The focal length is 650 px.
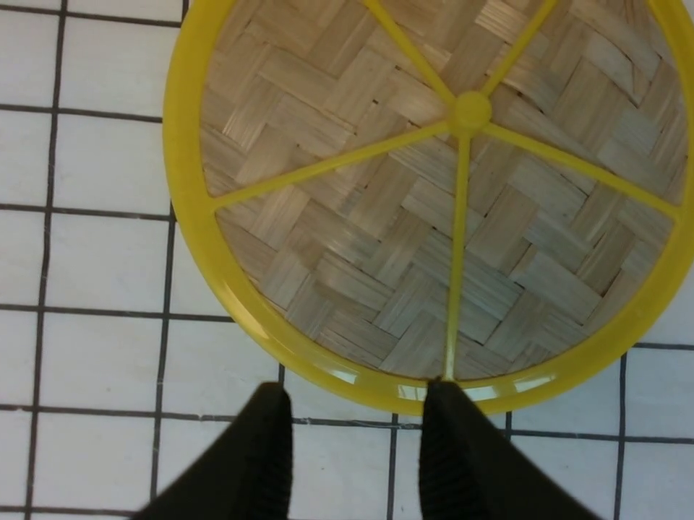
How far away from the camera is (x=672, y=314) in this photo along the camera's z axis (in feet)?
0.912

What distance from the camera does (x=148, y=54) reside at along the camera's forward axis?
26.5 cm

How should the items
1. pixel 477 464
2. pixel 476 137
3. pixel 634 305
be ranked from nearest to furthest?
pixel 477 464
pixel 476 137
pixel 634 305

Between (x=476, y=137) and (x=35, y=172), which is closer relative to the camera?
(x=476, y=137)

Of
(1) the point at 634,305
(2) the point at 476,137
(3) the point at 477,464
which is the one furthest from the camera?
(1) the point at 634,305

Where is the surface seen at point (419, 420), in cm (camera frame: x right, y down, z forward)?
(3.0, 6.6, 26.9)

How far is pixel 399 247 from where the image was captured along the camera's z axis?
0.784 feet

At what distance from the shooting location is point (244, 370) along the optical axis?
0.262m

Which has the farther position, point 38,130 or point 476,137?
point 38,130

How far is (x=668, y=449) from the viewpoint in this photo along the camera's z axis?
27.6 cm

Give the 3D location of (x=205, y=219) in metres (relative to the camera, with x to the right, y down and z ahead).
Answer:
(-0.053, -0.015, 0.247)

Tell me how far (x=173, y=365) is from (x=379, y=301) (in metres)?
0.088

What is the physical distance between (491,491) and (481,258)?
0.167 m

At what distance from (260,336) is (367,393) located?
0.046m

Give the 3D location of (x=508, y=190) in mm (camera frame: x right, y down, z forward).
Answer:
(59, -26, 239)

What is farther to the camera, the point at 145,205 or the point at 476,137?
the point at 145,205

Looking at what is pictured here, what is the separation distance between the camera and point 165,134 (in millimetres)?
249

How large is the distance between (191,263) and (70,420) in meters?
0.077

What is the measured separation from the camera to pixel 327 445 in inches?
10.43

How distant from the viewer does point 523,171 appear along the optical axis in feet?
0.786

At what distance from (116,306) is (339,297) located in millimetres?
90

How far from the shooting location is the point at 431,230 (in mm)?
239

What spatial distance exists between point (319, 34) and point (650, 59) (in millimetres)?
130
